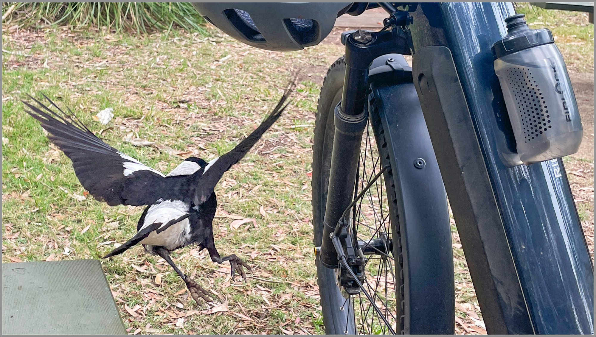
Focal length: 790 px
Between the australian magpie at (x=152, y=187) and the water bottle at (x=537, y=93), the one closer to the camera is the water bottle.
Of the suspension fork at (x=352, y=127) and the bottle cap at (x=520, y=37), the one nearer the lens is the bottle cap.
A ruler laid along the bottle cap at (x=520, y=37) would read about 8.2cm.
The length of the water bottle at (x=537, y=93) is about 19.4cm.
